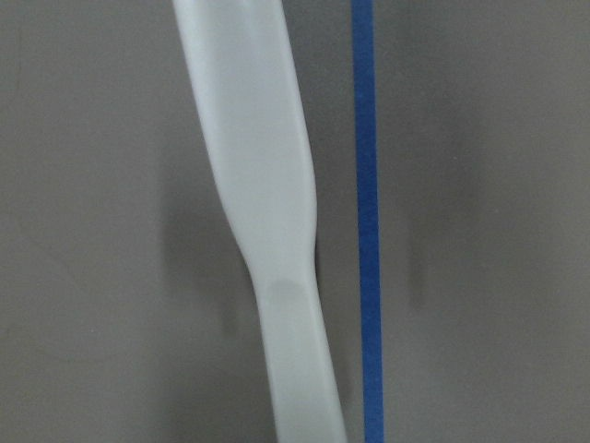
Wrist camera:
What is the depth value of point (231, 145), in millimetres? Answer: 201 mm
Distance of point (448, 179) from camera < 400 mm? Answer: yes
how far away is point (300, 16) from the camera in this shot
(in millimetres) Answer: 204 mm
